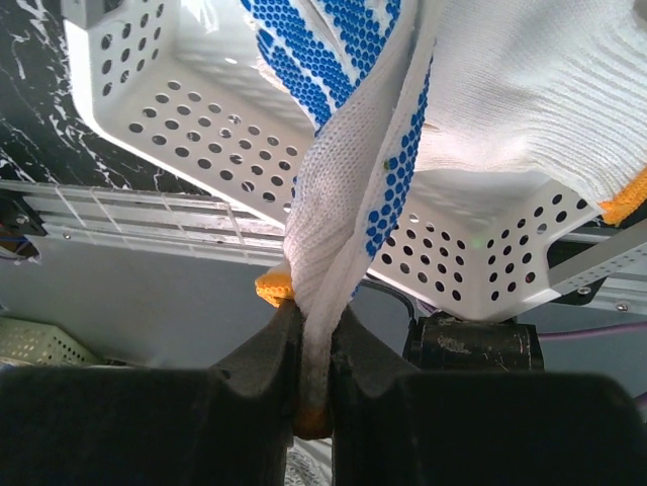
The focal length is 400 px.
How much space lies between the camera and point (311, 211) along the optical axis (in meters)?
0.11

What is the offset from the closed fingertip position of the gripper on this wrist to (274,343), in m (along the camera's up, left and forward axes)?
(-0.002, 0.009, -0.058)

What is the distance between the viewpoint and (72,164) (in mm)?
394

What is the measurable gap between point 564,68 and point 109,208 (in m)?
0.43

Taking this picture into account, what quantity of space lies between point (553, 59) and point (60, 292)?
0.74 m

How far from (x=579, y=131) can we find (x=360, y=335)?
0.18 m

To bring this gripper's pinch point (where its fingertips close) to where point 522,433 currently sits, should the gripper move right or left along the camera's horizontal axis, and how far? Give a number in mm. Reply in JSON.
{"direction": "right", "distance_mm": 18}

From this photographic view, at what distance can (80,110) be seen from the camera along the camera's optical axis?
22.0cm

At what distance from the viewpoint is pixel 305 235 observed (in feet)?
0.36

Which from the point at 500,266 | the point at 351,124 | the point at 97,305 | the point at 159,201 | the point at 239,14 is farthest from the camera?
the point at 97,305

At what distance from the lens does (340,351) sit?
0.09 metres

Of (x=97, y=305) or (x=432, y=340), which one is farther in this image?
(x=97, y=305)

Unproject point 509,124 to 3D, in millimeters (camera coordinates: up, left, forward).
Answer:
(66, -99, 211)

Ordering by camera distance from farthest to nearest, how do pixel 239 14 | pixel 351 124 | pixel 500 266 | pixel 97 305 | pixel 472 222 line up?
pixel 97 305
pixel 472 222
pixel 500 266
pixel 239 14
pixel 351 124

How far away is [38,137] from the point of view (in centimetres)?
37.5

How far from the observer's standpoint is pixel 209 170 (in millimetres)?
246

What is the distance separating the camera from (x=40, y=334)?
0.77 metres

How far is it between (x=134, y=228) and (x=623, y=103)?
1.478 ft

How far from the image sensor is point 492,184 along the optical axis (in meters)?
0.28

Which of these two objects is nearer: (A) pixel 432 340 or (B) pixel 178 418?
(B) pixel 178 418

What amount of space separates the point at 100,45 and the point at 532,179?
0.27 m

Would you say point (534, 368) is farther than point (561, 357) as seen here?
No

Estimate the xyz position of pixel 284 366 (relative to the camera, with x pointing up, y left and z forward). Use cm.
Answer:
(-2.4, 0.8, 7.9)

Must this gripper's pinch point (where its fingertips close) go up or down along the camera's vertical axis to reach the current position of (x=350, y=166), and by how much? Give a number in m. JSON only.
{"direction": "up", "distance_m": 0.041}

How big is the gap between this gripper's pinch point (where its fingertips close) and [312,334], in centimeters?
5.1

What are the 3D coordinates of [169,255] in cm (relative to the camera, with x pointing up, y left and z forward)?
(-1.0, 18.7, 47.8)

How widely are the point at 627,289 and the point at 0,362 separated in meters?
0.98
